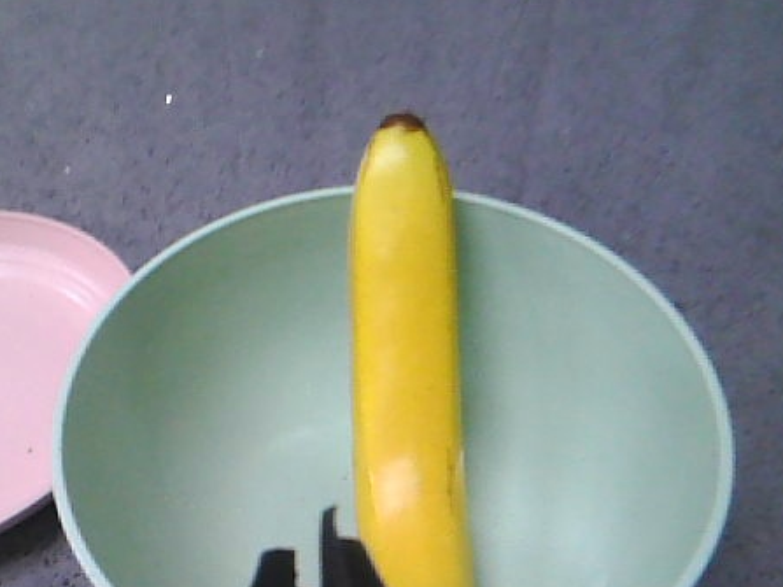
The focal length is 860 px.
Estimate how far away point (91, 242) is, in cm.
41.7
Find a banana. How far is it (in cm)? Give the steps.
Location: (407, 438)
Edge pixels: (352, 409), (460, 403)
Size in the image = √((460 - 352)² + (409 - 403)²) = 108 px
Real size ≈ 3.8 cm
Depth = focal length · real size / size in the image = 860 · 3.8 / 108 = 30.3 cm
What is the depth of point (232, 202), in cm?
47.9
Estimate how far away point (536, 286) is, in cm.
31.8
